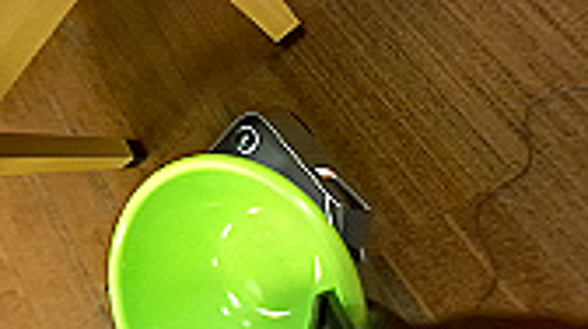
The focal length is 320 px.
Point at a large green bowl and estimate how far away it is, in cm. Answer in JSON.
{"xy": [232, 250], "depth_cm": 18.0}
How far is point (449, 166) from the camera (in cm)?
74.0
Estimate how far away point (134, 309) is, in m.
0.16
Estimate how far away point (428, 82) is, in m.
0.75
